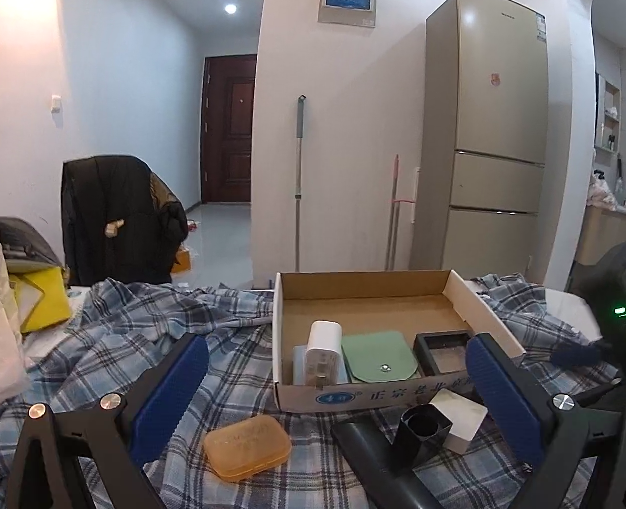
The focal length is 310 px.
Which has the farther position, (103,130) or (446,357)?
(103,130)

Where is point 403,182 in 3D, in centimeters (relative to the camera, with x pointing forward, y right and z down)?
(167.3, 51.2, -41.0)

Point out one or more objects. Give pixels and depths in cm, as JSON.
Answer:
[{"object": "small black cup", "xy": [420, 428], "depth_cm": 19.0}, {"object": "long black bar", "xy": [388, 470], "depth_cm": 17.2}, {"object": "black tray", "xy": [442, 345], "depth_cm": 31.0}, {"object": "green snap pouch", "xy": [379, 356], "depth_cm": 30.0}, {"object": "white charger", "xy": [322, 351], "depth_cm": 22.4}, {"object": "orange pill case", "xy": [246, 447], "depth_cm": 18.6}]

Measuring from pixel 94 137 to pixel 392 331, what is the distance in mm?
2363

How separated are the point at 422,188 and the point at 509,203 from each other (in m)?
0.50

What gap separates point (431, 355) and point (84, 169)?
1481mm

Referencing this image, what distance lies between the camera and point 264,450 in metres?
0.19

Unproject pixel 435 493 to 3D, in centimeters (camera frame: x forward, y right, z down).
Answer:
(15.8, 8.2, 17.0)

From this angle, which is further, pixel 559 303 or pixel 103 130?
pixel 103 130

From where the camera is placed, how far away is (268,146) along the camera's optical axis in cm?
161.3

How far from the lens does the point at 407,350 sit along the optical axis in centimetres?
30.6

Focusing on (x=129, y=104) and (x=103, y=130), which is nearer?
(x=103, y=130)

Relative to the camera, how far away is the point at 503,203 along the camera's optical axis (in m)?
1.24

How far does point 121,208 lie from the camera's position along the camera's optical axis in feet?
3.94

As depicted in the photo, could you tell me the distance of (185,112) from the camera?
338.8 centimetres

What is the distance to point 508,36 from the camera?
0.94 meters

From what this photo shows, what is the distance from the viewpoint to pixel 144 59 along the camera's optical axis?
2.13m

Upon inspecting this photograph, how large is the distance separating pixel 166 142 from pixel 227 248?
1475 millimetres
